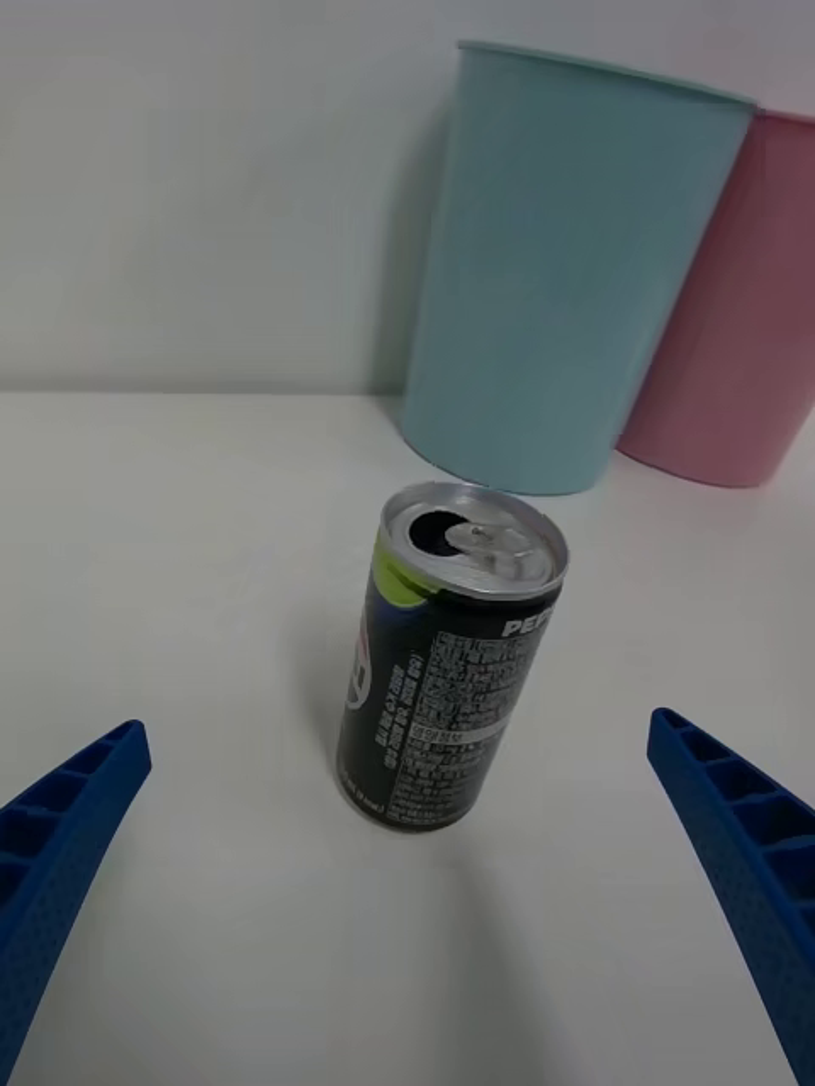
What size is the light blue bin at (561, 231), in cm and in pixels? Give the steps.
Physical size: about 22.0 cm
Edges: (529, 492), (609, 69)
Size in pixels = sqrt((609 - 529)^2 + (492 - 69)^2) = 430 px
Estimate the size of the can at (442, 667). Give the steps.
Physical size: about 11.1 cm
Edges: (402, 829), (487, 490)
Size in pixels = sqrt((487 - 402)^2 + (829 - 490)^2) = 349 px
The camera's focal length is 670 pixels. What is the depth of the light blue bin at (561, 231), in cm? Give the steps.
Distance from the camera = focal length * physical size / size in pixels = 670 * 22.0 / 430 = 34.3 cm
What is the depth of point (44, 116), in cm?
35.7
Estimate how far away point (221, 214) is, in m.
0.410
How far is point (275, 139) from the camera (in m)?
0.395
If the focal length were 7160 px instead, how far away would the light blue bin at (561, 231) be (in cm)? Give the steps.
Distance from the camera = focal length * physical size / size in pixels = 7160 * 22.0 / 430 = 366.3 cm
